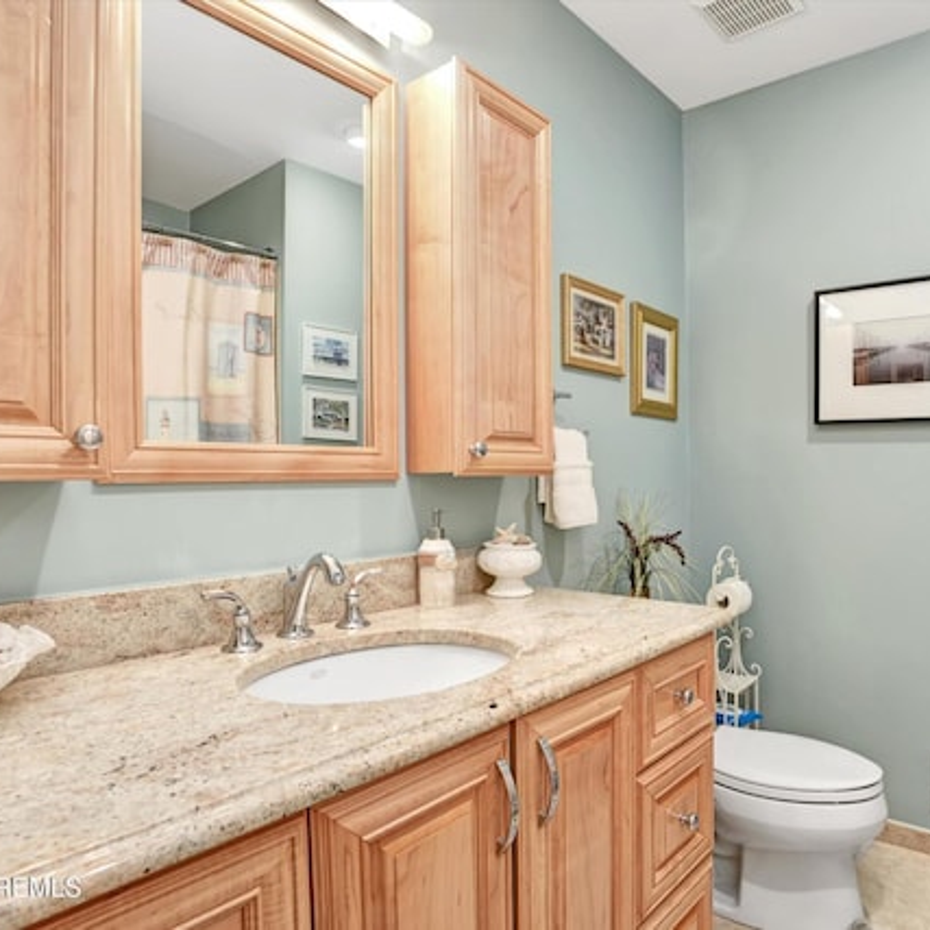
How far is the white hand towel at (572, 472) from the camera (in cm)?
187.4
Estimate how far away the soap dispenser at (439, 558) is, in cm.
149.5
